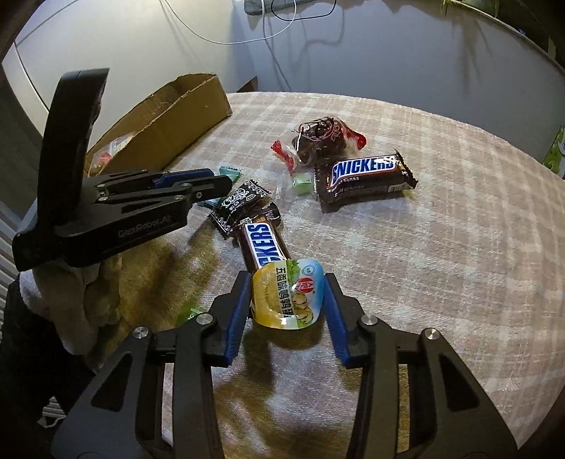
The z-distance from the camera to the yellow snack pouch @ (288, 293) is 10.6 cm.
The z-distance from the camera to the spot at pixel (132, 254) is 17.8 cm.
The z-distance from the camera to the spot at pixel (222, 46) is 48.6 cm.
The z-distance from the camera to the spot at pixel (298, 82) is 64.6 cm.
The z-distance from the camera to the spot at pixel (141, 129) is 30.9 cm.
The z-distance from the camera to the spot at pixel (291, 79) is 64.6 cm.
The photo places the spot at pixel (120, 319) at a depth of 14.2 cm.
